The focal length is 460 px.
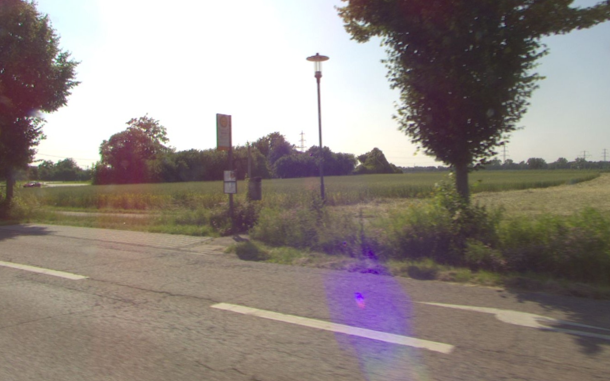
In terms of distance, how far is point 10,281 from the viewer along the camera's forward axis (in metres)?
7.35

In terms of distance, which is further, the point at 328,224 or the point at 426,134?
the point at 328,224

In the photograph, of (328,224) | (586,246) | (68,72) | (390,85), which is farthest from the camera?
(68,72)

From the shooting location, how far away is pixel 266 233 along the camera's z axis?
1172cm

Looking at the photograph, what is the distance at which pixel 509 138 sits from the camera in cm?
907

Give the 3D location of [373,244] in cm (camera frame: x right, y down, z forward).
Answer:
(155, 117, 1025)

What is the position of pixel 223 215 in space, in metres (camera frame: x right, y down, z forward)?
(-2.39, 0.70, 13.55)

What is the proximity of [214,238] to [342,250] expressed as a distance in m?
3.74

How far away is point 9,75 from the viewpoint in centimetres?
1995

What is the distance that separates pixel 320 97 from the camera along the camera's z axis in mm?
12604

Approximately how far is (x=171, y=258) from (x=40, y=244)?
4.44 m

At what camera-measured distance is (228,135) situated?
43.7 feet

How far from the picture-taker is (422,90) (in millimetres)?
9433

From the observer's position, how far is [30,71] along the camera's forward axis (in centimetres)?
1965

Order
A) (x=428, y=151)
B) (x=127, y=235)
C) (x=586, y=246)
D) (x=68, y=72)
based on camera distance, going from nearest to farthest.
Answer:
(x=586, y=246)
(x=428, y=151)
(x=127, y=235)
(x=68, y=72)

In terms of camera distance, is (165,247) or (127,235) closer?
(165,247)

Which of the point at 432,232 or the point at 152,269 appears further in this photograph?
the point at 432,232

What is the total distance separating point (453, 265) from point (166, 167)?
71.7 metres

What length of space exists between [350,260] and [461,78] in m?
4.07

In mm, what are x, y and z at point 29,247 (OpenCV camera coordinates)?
(-6578, 1304, 11133)

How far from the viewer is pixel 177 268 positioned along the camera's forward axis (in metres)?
8.55

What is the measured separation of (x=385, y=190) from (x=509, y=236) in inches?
573

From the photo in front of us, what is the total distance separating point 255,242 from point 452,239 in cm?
467
